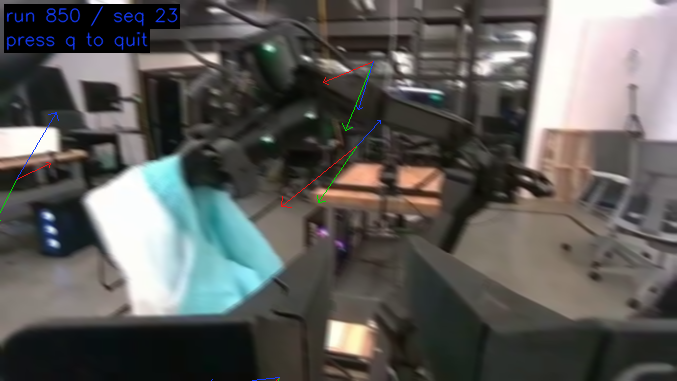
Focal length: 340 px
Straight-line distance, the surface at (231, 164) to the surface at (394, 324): 0.36 meters.
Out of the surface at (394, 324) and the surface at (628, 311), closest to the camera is the surface at (394, 324).
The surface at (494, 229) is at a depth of 3.60 meters.
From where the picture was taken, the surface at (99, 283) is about 2.42 meters away.
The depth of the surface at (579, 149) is 4.27 meters.
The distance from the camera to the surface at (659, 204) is 2.24 meters.
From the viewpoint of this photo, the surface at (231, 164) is 0.35 meters away.
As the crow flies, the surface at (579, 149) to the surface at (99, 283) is 5.21 meters.
